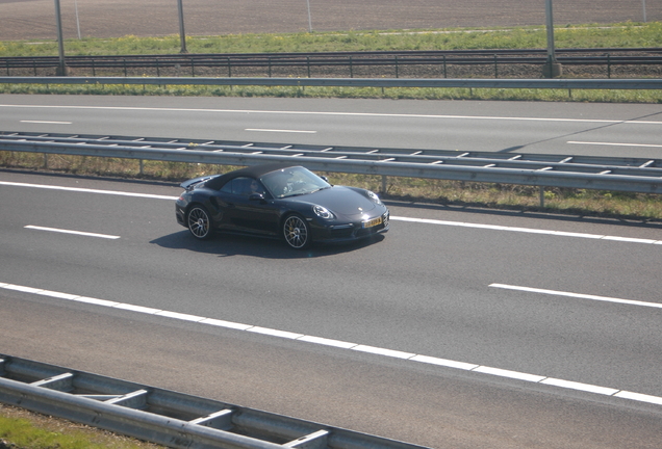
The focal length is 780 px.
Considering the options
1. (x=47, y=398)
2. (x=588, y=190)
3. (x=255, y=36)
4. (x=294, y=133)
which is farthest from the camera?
(x=255, y=36)

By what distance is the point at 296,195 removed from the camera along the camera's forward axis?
1247 cm

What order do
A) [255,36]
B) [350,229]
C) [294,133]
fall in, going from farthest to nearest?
[255,36] → [294,133] → [350,229]

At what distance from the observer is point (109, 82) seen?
1430 inches

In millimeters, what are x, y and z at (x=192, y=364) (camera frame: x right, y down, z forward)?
(-1432, 1442, 8086)

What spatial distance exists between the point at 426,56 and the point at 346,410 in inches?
1349

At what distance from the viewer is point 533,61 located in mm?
32250

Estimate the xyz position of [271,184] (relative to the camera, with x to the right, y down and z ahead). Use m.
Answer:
(-0.96, -0.64, 12.58)

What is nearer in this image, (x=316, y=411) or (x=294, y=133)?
(x=316, y=411)

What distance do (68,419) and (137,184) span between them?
40.7 ft

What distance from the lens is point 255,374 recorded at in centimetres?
776

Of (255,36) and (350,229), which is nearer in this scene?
(350,229)

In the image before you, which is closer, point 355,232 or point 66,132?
point 355,232

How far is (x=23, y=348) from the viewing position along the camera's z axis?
870cm

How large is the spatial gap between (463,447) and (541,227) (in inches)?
290

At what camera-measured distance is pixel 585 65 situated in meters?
33.5

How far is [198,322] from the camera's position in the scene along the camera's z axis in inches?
367

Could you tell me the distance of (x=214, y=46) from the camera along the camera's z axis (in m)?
58.1

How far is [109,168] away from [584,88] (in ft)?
49.3

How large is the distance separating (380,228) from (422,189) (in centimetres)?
385

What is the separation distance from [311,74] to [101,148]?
20.9 m

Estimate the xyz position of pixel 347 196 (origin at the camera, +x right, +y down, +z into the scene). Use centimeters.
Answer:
(26, -44, 1241)

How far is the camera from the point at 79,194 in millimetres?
17156
